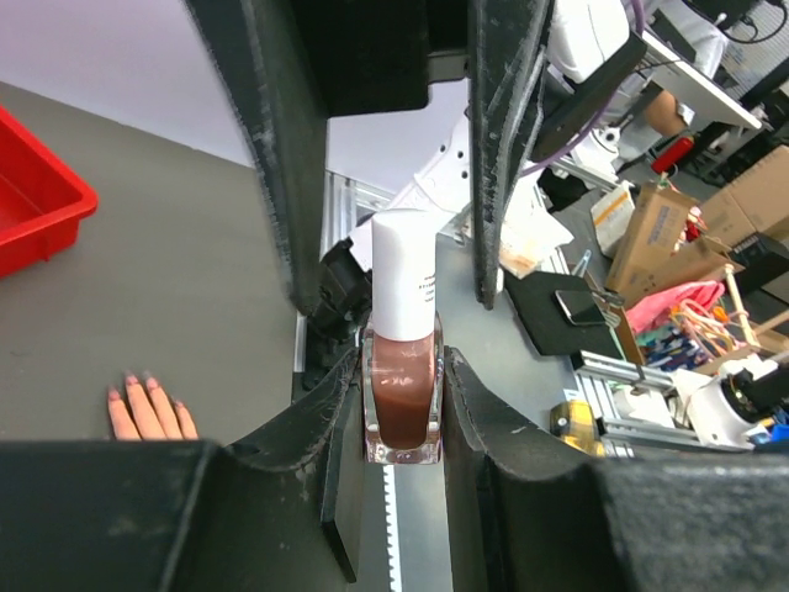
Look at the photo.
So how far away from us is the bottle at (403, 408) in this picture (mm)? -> 117 millimetres
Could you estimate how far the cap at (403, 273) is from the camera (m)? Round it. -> 0.11 metres
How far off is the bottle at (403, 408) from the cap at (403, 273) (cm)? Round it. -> 3 centimetres
